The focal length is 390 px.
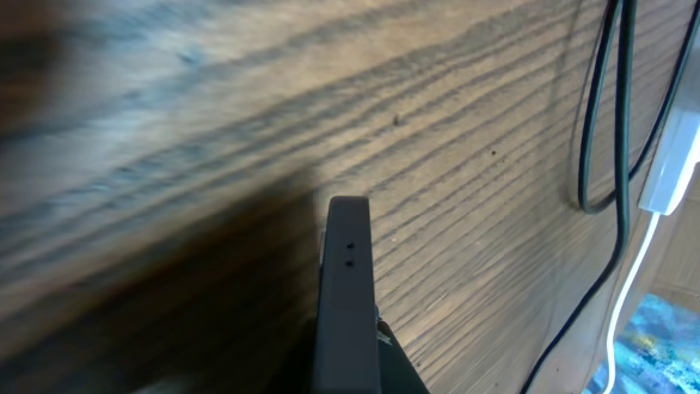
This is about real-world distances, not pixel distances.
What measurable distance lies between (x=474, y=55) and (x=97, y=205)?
0.106m

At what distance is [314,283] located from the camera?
0.103 meters

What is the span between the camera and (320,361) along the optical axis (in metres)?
0.061

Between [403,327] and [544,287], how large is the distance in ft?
0.498

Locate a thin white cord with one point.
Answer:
(621, 297)

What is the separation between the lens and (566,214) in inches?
9.06

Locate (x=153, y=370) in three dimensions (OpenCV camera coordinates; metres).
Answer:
(-0.040, 0.035, 0.078)

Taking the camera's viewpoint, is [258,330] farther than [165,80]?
Yes

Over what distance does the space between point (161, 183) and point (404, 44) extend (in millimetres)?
65

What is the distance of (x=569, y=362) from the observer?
1.339 feet

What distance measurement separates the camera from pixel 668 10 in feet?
0.776

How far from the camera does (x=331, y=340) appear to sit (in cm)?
6.4

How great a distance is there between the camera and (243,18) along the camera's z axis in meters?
0.069

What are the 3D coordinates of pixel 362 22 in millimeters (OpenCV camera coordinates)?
(3, -39, 86)

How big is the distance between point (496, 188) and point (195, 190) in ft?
0.398

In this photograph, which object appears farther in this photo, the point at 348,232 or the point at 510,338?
the point at 510,338

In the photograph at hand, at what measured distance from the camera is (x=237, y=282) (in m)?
0.085

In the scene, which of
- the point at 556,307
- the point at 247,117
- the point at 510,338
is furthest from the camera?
the point at 556,307
